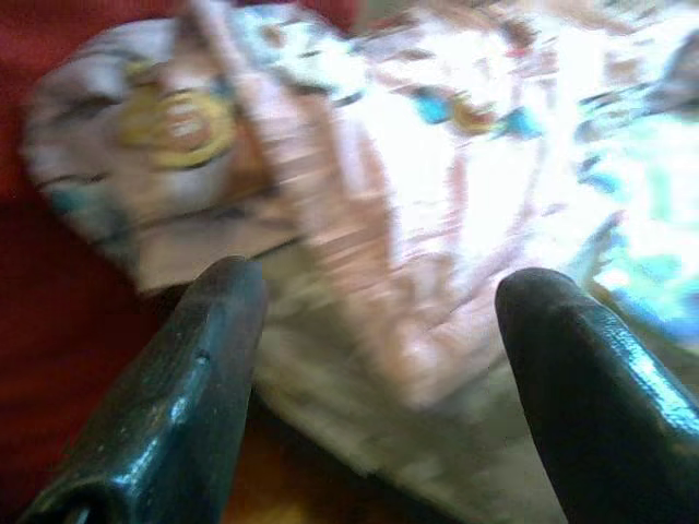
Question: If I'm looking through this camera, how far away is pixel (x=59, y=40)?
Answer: Estimated at 43.4 centimetres.

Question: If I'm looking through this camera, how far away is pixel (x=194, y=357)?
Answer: Estimated at 6.3 centimetres.

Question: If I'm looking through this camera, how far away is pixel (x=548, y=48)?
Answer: Estimated at 57.7 centimetres.

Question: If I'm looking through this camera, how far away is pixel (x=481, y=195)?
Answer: Estimated at 41.0 centimetres.

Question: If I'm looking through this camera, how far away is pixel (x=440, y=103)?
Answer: Estimated at 49.0 centimetres.

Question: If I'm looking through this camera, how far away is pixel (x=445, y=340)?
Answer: Estimated at 33.7 centimetres.

